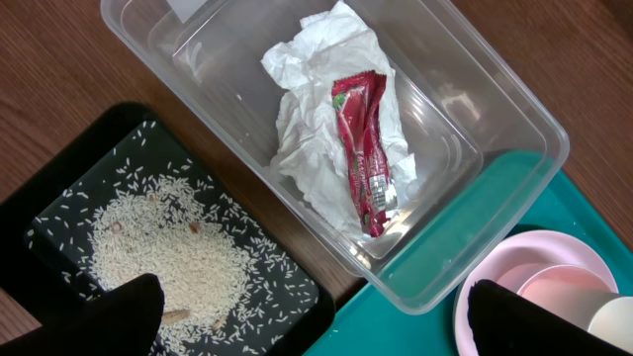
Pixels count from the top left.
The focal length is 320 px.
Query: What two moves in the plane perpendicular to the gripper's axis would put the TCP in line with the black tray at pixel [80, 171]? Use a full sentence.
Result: In the gripper frame, pointing the fingers straight at the black tray at pixel [80, 171] calls for a shift of 22.2 cm to the left and 5.2 cm down.
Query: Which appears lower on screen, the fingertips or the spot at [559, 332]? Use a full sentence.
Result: In the frame, the spot at [559, 332] appears lower than the fingertips.
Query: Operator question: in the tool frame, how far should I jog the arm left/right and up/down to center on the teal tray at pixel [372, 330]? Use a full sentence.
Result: To line the gripper up with the teal tray at pixel [372, 330] in its own frame, it should move 5.7 cm to the right and 21.4 cm down.
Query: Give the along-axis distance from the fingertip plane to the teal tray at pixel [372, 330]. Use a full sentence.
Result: The remaining forward travel before the fingers are even with the teal tray at pixel [372, 330] is 15.8 cm.
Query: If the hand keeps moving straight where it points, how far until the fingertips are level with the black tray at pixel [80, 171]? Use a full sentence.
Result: Ignoring sideways offset, the black tray at pixel [80, 171] is ahead of the fingertips along the approach axis by 19.9 cm.
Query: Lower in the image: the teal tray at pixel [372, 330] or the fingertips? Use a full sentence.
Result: The teal tray at pixel [372, 330] is lower in the image.
